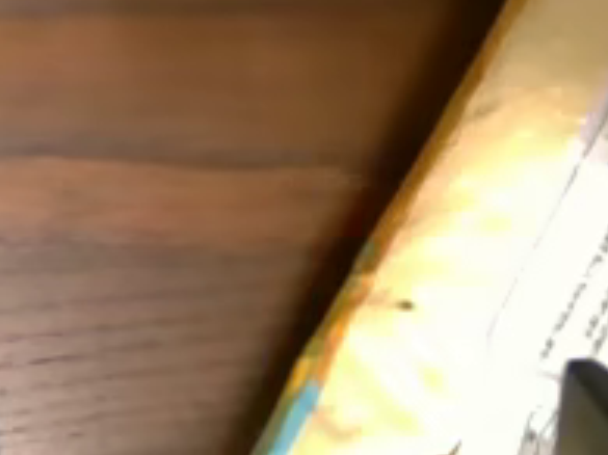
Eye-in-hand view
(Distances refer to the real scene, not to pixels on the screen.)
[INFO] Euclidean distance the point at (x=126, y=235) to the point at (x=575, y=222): 8.3cm
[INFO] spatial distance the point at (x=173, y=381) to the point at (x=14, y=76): 6.8cm
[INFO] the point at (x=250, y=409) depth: 21.2cm
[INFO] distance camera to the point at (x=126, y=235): 19.5cm
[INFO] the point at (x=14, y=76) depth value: 18.1cm
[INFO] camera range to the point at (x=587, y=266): 18.2cm
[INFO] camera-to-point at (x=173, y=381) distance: 20.5cm
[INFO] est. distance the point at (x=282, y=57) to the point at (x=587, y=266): 6.8cm
